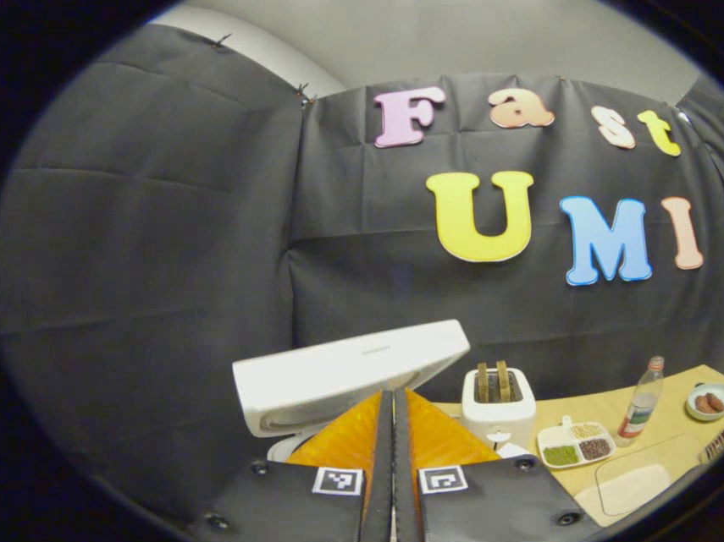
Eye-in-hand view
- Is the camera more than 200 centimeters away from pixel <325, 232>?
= Nope
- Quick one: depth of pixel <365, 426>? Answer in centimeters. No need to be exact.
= 10
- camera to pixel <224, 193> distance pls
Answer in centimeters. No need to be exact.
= 80
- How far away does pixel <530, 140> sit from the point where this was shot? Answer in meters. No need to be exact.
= 0.71
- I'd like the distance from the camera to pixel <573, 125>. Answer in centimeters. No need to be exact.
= 64
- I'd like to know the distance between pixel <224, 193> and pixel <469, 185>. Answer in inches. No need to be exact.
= 32
